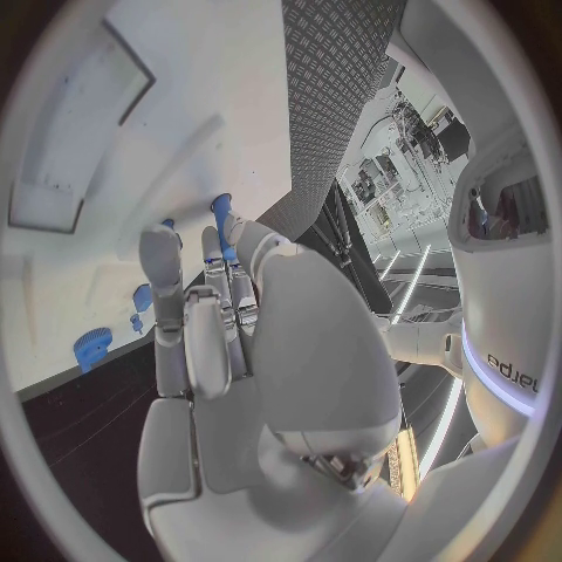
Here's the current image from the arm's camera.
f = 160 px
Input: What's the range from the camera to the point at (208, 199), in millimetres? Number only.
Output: 120
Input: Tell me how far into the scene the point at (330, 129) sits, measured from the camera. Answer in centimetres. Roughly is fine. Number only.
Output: 14
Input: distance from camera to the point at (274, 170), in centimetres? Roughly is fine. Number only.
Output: 16
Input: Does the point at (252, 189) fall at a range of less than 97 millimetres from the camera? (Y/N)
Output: N
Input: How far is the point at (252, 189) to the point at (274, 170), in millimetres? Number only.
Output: 29
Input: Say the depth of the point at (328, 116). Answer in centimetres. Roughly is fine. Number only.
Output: 12
